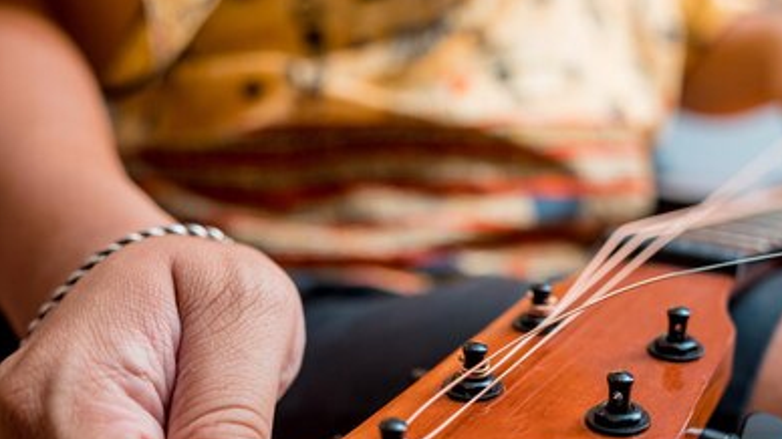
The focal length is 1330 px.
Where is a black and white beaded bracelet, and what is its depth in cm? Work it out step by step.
Pixel: (115, 248)
Edges: (25, 335), (218, 228)
Span in the image = √((218 − 25)² + (335 − 228)²) = 221 px
True span ≈ 6.2 cm
Depth = focal length × true span / span in the image = 1330 × 6.2 / 221 = 37.3 cm
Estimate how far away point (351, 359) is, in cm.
41.4
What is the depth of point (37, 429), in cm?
30.4
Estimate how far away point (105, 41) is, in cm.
49.2
